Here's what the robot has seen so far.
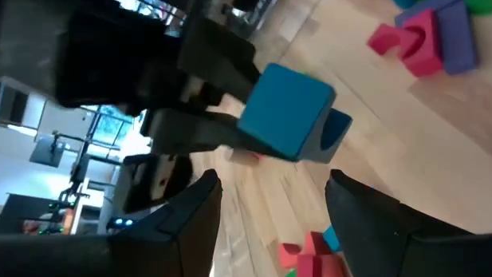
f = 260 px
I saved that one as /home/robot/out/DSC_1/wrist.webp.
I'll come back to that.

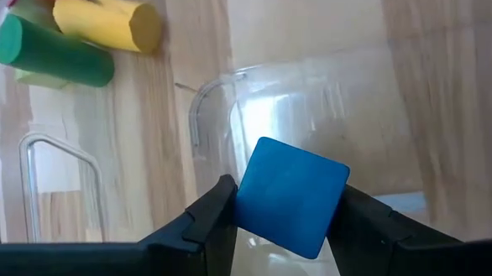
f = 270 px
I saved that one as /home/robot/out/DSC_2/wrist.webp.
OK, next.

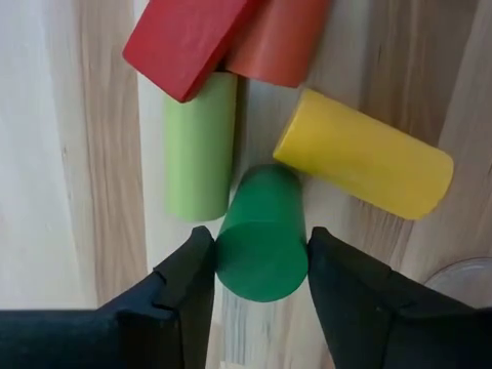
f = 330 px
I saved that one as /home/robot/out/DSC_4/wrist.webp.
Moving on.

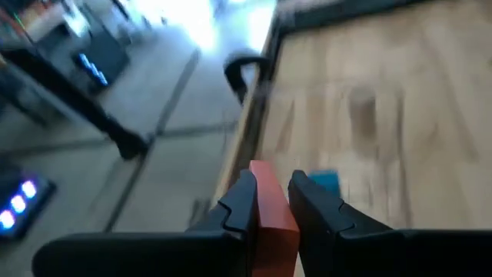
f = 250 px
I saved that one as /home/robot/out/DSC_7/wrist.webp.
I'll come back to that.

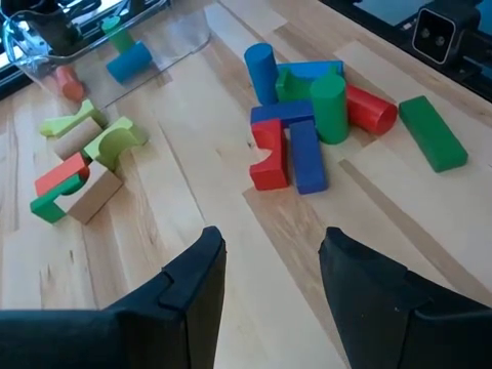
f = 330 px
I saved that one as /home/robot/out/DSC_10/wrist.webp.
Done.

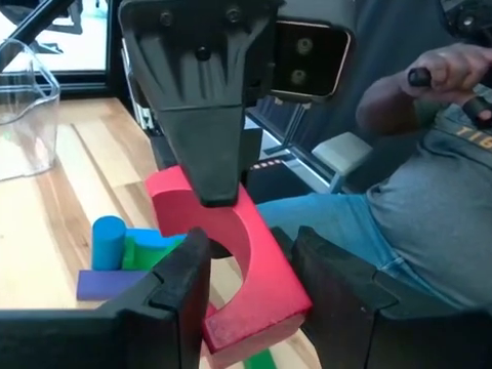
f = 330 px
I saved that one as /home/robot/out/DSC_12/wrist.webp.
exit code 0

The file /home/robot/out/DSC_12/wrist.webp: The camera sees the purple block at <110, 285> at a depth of 295 mm.
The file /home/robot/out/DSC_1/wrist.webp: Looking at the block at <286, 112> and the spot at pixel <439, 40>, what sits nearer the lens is the block at <286, 112>.
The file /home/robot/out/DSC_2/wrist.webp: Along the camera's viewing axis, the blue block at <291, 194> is 81 mm out.
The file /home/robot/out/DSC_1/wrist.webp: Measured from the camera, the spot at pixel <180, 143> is 150 mm away.
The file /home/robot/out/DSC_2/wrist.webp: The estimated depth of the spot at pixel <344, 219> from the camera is 80 mm.
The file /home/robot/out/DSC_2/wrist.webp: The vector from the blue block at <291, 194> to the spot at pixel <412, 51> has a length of 116 mm.
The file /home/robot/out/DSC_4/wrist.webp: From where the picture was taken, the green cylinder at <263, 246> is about 99 mm away.
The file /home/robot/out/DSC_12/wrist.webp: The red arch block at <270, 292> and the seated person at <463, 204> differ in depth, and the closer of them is the red arch block.
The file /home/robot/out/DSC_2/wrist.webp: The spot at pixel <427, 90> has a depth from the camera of 141 mm.
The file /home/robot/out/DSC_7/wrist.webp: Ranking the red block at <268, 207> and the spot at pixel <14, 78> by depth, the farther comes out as the spot at pixel <14, 78>.
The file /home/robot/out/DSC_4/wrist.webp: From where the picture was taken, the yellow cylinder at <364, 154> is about 118 mm away.
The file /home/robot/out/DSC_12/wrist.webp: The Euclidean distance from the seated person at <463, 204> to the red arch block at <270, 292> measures 663 mm.
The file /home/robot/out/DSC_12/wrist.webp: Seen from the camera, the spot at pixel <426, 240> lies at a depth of 663 mm.
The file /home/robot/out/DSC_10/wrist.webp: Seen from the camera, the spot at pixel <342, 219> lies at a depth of 273 mm.
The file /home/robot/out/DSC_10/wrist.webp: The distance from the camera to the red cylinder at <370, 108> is 296 mm.
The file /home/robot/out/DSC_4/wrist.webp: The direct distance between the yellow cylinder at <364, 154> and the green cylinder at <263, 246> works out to 50 mm.
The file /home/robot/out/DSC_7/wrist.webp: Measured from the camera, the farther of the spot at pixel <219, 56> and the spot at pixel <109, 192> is the spot at pixel <219, 56>.
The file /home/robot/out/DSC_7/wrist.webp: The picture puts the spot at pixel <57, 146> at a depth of 2547 mm.
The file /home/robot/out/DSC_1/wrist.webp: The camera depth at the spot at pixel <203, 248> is 78 mm.
